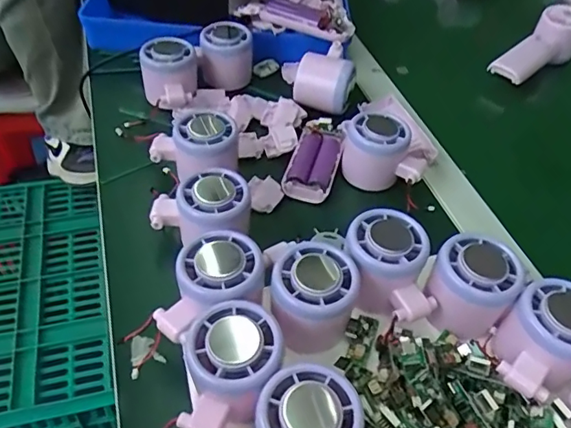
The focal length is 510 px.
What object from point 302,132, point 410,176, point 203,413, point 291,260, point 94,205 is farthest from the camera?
point 94,205

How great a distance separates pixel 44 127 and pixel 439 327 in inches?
29.38

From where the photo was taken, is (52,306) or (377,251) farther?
(52,306)

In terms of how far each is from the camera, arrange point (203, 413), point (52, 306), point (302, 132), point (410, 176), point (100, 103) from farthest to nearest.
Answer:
point (52, 306) → point (100, 103) → point (302, 132) → point (410, 176) → point (203, 413)

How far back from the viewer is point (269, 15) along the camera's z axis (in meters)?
0.556

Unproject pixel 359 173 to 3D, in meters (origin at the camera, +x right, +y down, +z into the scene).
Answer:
(0.068, -0.037, 0.471)

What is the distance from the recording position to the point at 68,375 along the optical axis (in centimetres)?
68.1

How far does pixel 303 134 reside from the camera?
0.500 m

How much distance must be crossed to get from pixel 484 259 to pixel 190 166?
0.814 feet

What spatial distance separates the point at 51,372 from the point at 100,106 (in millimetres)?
371

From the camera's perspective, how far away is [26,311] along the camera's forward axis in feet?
2.406

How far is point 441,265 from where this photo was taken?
0.344m

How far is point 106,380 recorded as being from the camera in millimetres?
684

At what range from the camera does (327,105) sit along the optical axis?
56.2cm

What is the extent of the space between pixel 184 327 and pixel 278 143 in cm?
23.8

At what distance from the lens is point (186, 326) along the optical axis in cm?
31.4

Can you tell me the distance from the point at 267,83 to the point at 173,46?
13.3cm

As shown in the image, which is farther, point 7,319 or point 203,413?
point 7,319

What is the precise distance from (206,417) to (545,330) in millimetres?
210

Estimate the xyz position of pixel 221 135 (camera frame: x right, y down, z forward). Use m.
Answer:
(-0.053, -0.066, 0.428)

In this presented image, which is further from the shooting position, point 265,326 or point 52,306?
point 52,306

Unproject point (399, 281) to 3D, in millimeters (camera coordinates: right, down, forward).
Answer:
(76, 45, 343)

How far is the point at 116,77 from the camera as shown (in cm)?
55.8
